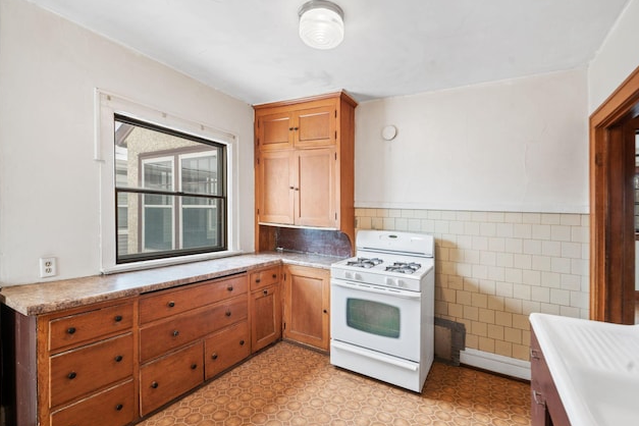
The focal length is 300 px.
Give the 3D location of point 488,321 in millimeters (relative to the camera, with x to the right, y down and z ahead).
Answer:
(1446, 927, 2577)

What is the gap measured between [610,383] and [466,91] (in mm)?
2345

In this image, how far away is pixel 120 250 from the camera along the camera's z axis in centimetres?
229

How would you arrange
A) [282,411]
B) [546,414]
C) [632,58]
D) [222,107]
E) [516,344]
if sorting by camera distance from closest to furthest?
[546,414]
[632,58]
[282,411]
[516,344]
[222,107]

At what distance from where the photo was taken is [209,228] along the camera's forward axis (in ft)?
10.2

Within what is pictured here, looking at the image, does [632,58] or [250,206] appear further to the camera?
[250,206]

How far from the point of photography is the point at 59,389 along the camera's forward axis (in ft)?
5.03

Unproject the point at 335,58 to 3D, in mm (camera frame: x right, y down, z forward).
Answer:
(122, -1141, 2247)

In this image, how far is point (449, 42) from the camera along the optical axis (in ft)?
6.54

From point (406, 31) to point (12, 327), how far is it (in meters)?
2.77

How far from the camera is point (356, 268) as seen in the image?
2471mm

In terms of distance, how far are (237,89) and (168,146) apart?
83 cm

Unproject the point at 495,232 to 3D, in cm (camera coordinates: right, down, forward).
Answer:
(149, 17, 256)

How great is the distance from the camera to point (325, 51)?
2146 millimetres

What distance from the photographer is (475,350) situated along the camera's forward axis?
262 cm

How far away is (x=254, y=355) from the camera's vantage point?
2739mm

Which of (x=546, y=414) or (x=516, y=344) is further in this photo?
(x=516, y=344)

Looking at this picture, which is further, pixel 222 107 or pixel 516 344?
pixel 222 107

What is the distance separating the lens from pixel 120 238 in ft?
7.50

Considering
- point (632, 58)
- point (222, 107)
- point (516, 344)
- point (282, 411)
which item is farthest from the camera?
point (222, 107)

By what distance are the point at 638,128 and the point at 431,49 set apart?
4.70ft

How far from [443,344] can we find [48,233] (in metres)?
3.09

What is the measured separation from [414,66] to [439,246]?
1541mm
